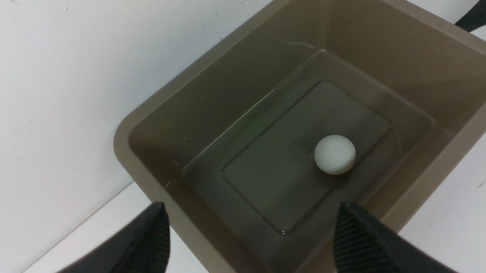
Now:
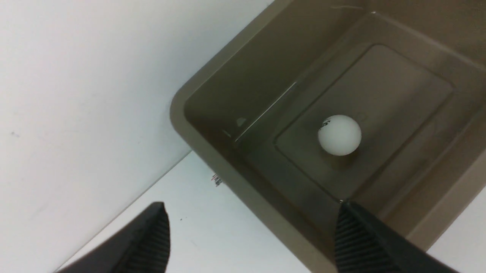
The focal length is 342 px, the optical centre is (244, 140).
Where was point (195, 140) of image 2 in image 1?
[136, 170]
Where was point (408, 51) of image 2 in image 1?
[352, 88]
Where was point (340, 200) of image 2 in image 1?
[282, 231]
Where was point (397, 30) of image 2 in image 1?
[343, 68]
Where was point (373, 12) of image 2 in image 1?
[323, 50]
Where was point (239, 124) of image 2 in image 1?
[188, 153]
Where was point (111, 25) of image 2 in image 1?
[50, 53]
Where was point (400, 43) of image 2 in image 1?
[345, 81]
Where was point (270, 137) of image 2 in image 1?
[219, 166]
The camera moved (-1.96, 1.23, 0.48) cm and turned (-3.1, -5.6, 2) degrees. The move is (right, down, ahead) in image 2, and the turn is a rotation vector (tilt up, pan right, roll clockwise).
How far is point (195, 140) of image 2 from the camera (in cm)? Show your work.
Match in image 1: (136, 170)
Lens distortion: small
With the camera's turn undone = (136, 170) rotated by (3.1, 5.6, -2) degrees = (173, 154)
Shift in x = 173 − 195 = -22 px
Pixels from centre = 173 − 244 = -71 px
Depth = (focal length × move right − pixels from centre × move ahead) / shift = (342 × (-1.96) − (-71) × 0.48) / (-22) = (-670.32 − (-34.08)) / (-22) = -636.24 / (-22) = 28.9 cm
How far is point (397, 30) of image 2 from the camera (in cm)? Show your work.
Match in image 1: (343, 68)
Lens distortion: small
With the camera's turn undone = (343, 68) rotated by (3.1, 5.6, -2) degrees = (379, 41)
Shift in x = 379 − 397 = -18 px
Pixels from centre = 379 − 244 = 135 px
Depth = (focal length × move right − pixels from centre × move ahead) / shift = (342 × (-1.96) − 135 × 0.48) / (-18) = (-670.32 − 64.8) / (-18) = -735.12 / (-18) = 40.8 cm
